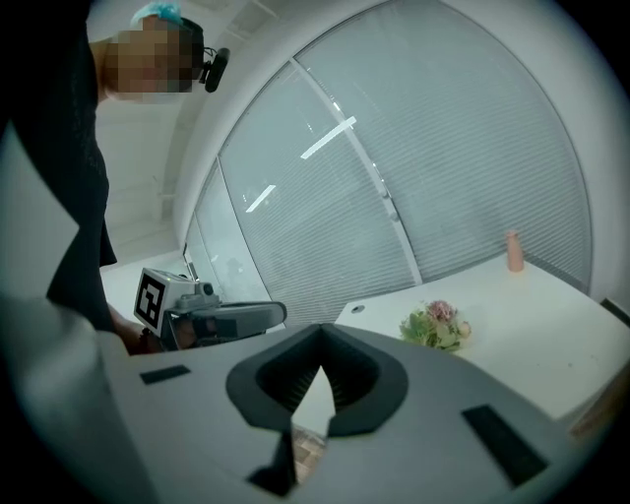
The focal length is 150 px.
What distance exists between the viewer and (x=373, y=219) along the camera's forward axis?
67.3 cm

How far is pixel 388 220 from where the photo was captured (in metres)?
0.640

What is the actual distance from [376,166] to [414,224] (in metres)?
0.311

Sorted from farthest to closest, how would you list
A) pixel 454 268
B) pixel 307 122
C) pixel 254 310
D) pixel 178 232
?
1. pixel 178 232
2. pixel 307 122
3. pixel 454 268
4. pixel 254 310

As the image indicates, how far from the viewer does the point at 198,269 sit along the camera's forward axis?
2292 mm

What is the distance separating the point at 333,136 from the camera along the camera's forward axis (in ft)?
2.173

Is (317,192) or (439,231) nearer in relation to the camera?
(439,231)

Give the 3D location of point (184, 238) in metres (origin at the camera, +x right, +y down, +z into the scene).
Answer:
(-2.670, -0.236, 2.408)

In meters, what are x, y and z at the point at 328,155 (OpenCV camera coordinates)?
(0.058, -0.502, 0.704)

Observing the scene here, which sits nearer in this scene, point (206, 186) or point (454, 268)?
point (454, 268)

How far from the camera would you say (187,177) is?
1.718 metres

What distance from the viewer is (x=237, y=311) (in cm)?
14.2

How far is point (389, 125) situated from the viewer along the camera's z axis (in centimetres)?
51.4

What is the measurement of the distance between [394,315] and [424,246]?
0.329 metres

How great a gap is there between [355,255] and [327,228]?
21.2cm

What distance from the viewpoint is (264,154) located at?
91.7 centimetres

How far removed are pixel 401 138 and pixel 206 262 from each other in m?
2.572
